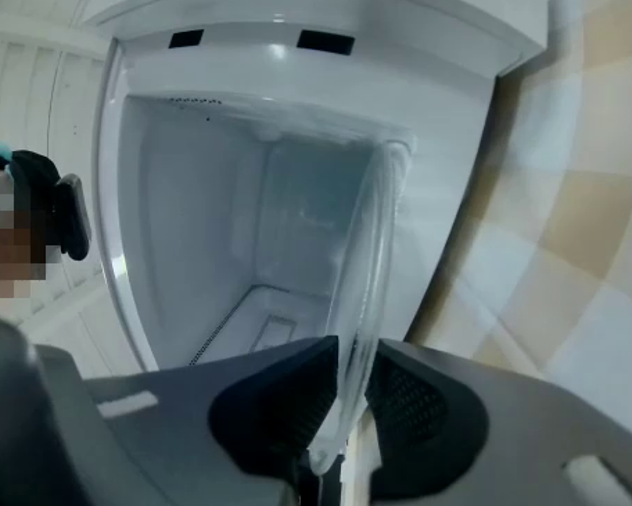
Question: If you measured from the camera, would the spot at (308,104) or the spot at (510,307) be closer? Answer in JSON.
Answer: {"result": "spot at (510,307)"}

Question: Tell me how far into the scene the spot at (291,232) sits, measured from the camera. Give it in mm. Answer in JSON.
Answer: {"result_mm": 381}

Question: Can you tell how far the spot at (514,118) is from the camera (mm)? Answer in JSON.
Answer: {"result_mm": 63}

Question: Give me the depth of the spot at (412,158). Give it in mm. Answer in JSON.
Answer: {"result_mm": 81}

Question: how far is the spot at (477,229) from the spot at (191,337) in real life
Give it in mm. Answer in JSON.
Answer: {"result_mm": 311}

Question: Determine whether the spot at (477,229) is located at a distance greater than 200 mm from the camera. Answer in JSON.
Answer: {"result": false}

